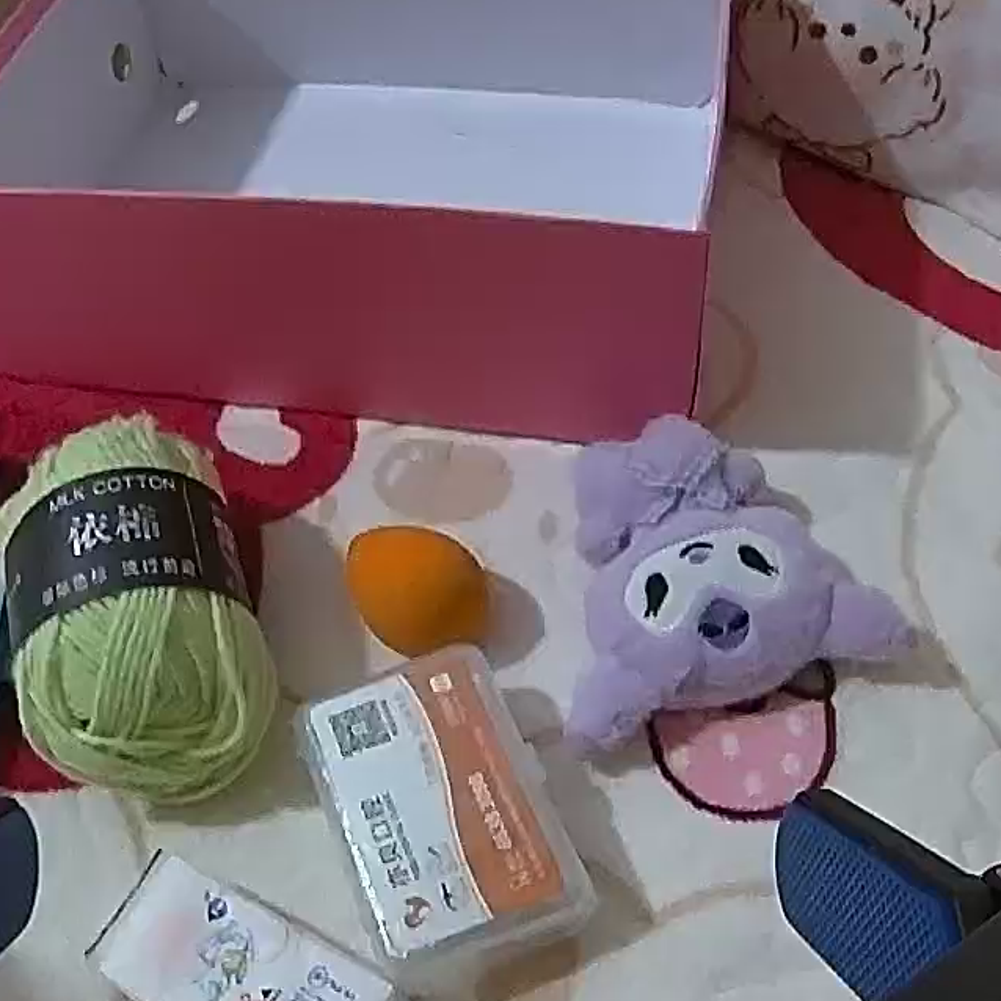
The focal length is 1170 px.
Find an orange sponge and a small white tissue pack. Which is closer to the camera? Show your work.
Orange sponge: pixel (411, 590), depth: about 35.8 cm
Small white tissue pack: pixel (262, 987), depth: about 29.7 cm
Comparison: 29.7 < 35.8
Closer to the camera: small white tissue pack
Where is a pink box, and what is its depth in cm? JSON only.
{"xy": [325, 297], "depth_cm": 37.9}
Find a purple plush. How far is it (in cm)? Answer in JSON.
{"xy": [717, 626], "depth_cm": 33.4}
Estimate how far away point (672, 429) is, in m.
0.377
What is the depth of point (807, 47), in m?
0.440
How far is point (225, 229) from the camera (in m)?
0.360
